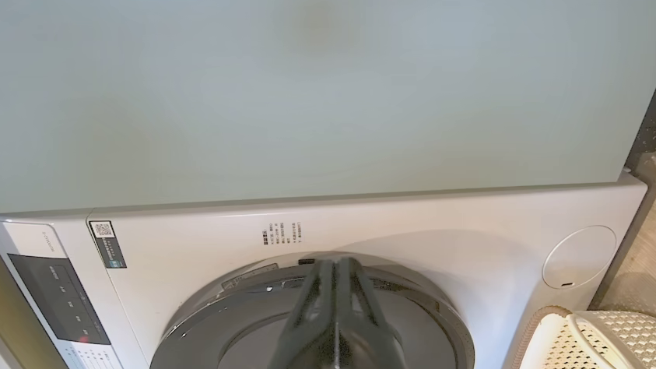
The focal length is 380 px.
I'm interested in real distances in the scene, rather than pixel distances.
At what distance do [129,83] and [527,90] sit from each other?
39.8cm

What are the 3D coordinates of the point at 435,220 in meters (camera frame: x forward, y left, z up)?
(0.467, -0.133, -0.045)

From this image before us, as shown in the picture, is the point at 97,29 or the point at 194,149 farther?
the point at 194,149

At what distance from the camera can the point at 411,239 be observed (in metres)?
0.475

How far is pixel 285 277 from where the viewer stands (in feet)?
1.422

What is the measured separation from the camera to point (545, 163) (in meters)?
0.447

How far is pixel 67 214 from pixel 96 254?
0.056m

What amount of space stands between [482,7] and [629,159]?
303mm

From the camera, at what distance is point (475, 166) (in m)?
0.439

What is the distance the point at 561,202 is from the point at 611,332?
0.169 m

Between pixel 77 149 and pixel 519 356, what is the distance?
66.2 cm

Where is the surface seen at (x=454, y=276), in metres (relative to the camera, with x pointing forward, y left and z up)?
(0.512, -0.174, -0.128)

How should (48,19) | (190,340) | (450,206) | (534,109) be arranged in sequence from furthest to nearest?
(190,340)
(450,206)
(534,109)
(48,19)

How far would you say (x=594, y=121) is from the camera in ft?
1.414

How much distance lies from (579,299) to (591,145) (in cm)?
27.0

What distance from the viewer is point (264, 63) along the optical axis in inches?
14.51

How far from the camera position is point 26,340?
0.505 metres

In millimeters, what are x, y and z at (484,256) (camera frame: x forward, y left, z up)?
(502, -211, -98)

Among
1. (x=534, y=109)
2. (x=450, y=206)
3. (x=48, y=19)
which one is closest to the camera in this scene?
(x=48, y=19)

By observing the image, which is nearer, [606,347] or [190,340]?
[606,347]

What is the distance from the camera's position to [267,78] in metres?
0.375

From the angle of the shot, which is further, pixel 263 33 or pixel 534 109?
pixel 534 109

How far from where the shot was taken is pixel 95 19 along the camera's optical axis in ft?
1.110
